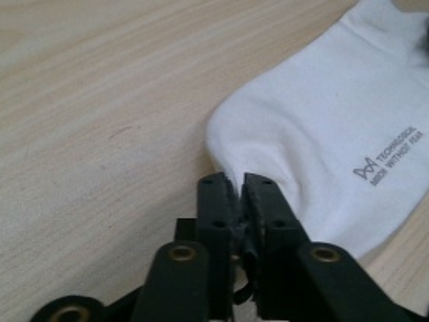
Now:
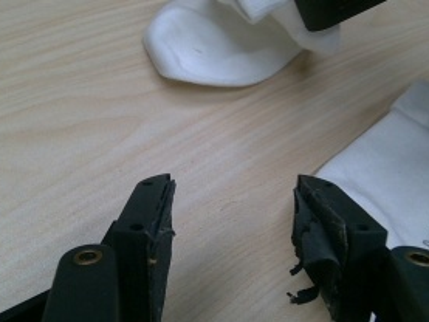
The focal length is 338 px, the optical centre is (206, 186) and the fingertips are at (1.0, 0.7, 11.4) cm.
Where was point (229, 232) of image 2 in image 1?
[118, 162]
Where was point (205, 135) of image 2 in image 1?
[101, 52]
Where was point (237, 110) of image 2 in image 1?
[146, 25]
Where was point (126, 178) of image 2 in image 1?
out of view
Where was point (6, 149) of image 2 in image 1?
out of view
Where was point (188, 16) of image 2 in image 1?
out of view
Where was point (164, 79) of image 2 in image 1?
out of view
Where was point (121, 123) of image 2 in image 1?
out of view
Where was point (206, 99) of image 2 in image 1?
[108, 13]
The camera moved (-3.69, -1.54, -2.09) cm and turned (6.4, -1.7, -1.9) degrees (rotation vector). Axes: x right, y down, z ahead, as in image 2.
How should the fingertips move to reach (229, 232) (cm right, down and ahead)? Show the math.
Same point in image 1: (118, 162)
Lens distortion: small
Corrected for the turn = (118, 162) rotated by (-6.4, 1.7, 1.9) degrees = (129, 197)
Parallax in x = 129 − 229 = -100 px
Pixels from centre = 129 − 206 = -77 px
Depth = (focal length × move right − pixels from centre × move ahead) / parallax = (338 × (-3.69) − (-77) × (-2.09)) / (-100) = (-1247.22 − 160.93) / (-100) = -1408.15 / (-100) = 14.1 cm
Right of the camera = (x − centre x) × depth / focal length = (229 − 206) × 14.1 / 338 = 1.0 cm
Down from the camera = (y − centre y) × depth / focal length = (232 − 186) × 14.1 / 338 = 1.9 cm
From the fingertips = (right, down, depth) − fingertips = (1.0, 1.9, 14.1) − (1.0, 0.7, 11.4) = (0.0, 1.2, 2.7) cm
Is that point where the fingertips would close? no
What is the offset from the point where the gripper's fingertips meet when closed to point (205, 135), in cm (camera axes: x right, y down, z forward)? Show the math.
Same point in image 1: (101, 52)
Lens distortion: small
Corrected for the turn = (101, 52) rotated by (-6.4, 1.7, 1.9) degrees = (119, 92)
Parallax in x = 119 − 205 = -86 px
Pixels from centre = 119 − 206 = -87 px
Depth = (focal length × move right − pixels from centre × move ahead) / parallax = (338 × (-3.69) − (-87) × (-2.09)) / (-86) = (-1247.22 − 181.83) / (-86) = -1429.05 / (-86) = 16.6 cm
Right of the camera = (x − centre x) × depth / focal length = (205 − 206) × 16.6 / 338 = 0.0 cm
Down from the camera = (y − centre y) × depth / focal length = (135 − 186) × 16.6 / 338 = -2.5 cm
From the fingertips = (right, down, depth) − fingertips = (0.0, -2.5, 16.6) − (1.0, 0.7, 11.4) = (-1.0, -3.2, 5.2) cm
Is that point where the fingertips would close? no
